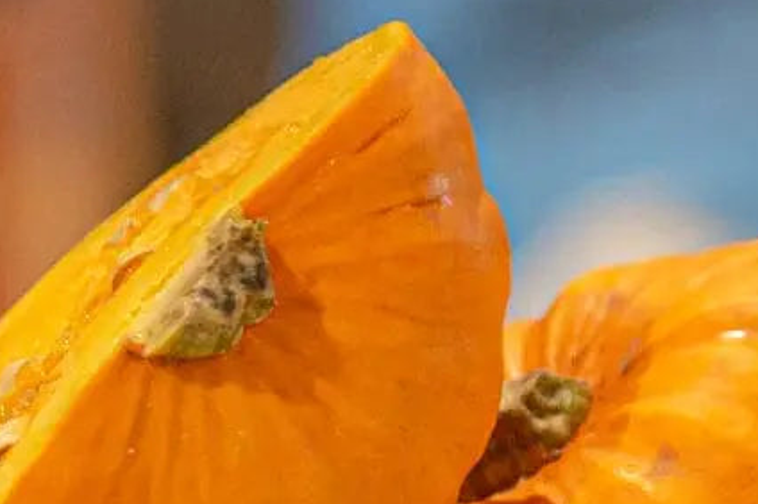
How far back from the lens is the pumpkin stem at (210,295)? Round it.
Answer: about 17 inches
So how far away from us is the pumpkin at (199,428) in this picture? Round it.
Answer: about 17 inches
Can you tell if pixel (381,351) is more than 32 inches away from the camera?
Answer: no
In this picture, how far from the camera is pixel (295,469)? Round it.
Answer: about 17 inches
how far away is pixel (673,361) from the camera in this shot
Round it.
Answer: about 18 inches
